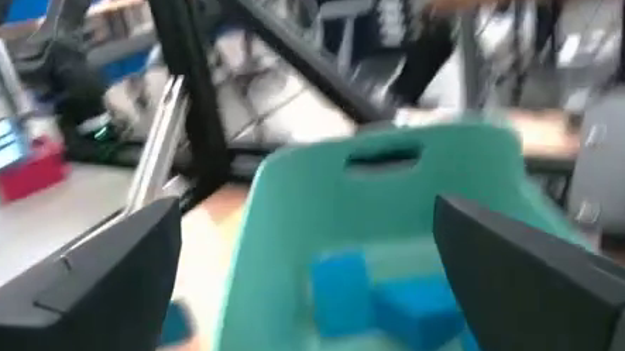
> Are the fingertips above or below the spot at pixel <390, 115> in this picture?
Below.
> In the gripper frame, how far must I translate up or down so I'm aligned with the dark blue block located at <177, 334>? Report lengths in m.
Down by 0.142 meters.
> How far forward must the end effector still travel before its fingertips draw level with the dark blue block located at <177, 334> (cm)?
10.5 centimeters.
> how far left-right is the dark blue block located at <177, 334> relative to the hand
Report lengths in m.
Left by 0.065 meters.
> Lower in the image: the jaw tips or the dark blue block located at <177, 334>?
The dark blue block located at <177, 334>.
